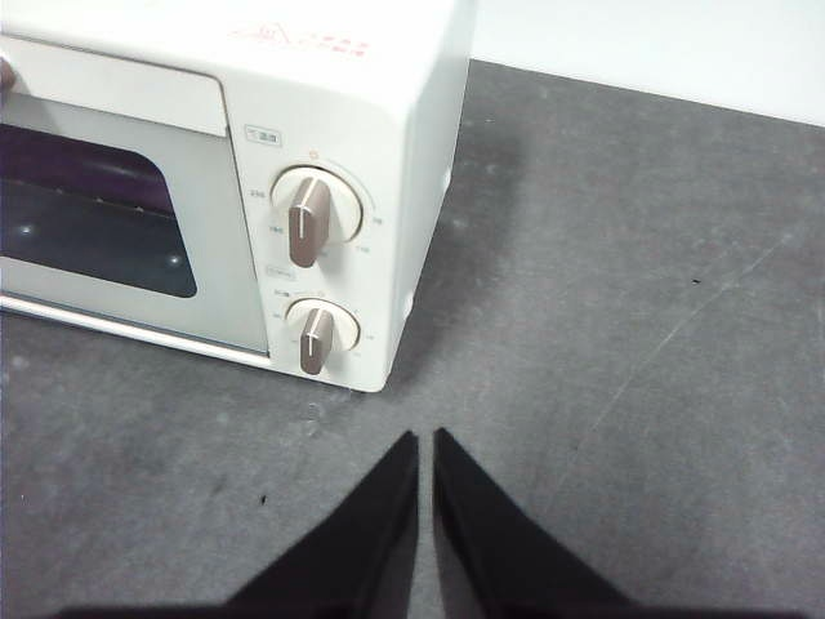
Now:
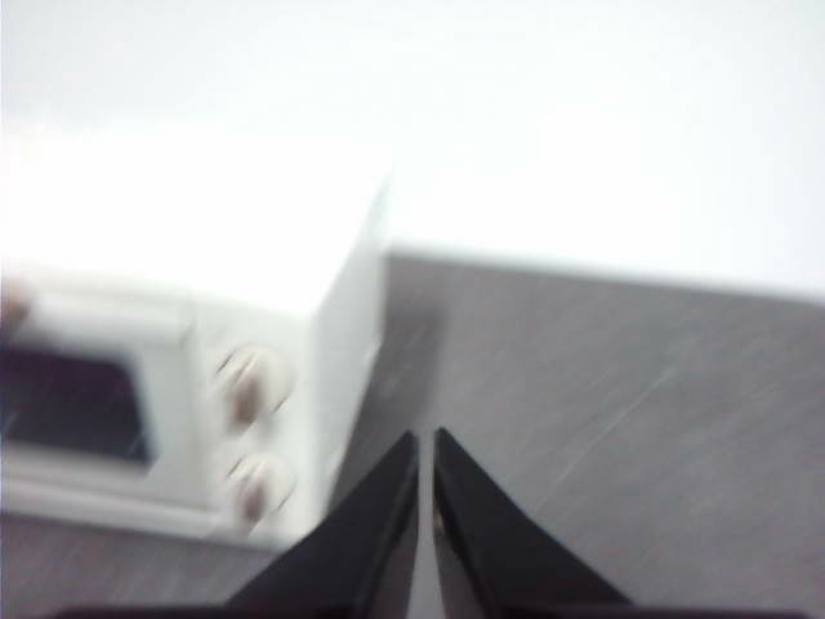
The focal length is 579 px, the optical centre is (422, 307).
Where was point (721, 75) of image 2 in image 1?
out of view
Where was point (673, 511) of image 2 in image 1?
[783, 397]
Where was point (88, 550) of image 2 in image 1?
[124, 375]
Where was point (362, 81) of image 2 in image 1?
out of view
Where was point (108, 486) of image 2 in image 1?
[142, 311]
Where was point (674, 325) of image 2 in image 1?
[804, 177]
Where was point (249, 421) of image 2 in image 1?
[306, 262]
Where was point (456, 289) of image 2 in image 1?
[544, 110]
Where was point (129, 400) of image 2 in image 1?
[158, 215]
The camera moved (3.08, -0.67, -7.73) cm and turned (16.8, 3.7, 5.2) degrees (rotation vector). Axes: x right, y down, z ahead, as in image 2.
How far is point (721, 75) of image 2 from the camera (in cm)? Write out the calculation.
Same point in image 1: out of view, so can't triangulate
Depth ~ 62.5 cm
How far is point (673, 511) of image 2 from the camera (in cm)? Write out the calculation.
Same point in image 1: (783, 397)
Lens distortion: small
Without the rotation = (783, 397) rotated by (-16.8, -3.7, -5.2) degrees = (775, 542)
Shift in x = 775 - 673 = 102 px
Pixels from centre = 775 - 422 = 353 px
Depth = (focal length * move right - pixels from centre * move ahead) / shift = (579 * 3.08 - 353 * (-7.73)) / 102 = (1783.32 - (-2728.69)) / 102 = 4512.01 / 102 = 44.2 cm
